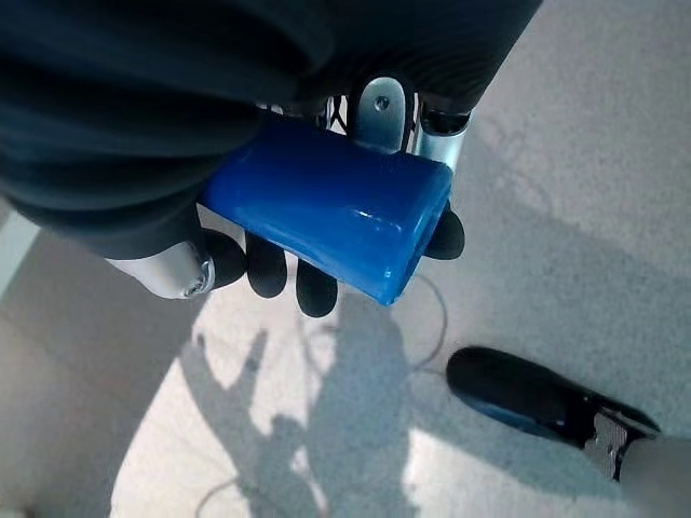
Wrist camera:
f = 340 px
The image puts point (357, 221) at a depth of seventy-nine millimetres.
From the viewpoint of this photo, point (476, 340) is four hundred two millimetres away.
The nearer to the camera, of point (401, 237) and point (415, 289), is point (401, 237).
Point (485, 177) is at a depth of four hundred twenty-nine millimetres.
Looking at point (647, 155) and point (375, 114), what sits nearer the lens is point (375, 114).
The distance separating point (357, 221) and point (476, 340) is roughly three hundred seventy-five millimetres.
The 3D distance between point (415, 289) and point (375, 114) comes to three hundred fifty-seven millimetres.
